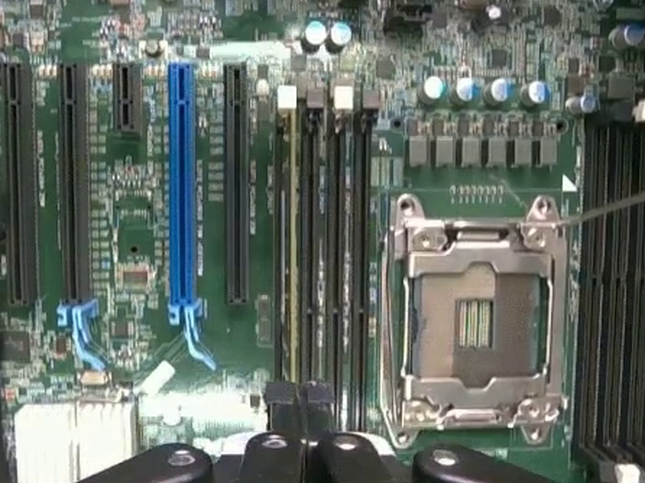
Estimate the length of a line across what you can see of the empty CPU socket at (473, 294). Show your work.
Actual size ≈ 8.4 cm
Endpoints: (471, 427), (475, 220)
Apparent size = √((475 - 471)² + (427 - 220)²) = 207 px
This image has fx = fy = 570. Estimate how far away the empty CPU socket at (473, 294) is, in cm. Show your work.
Distance = focal length · actual size / apparent size = 570 · 8.4 / 207 = 23.1 cm
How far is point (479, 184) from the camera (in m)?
0.228
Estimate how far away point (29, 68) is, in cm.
21.3
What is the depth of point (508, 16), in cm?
22.4
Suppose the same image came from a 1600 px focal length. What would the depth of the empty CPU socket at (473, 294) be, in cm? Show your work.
Distance = focal length · actual size / apparent size = 1600 · 8.4 / 207 = 64.9 cm
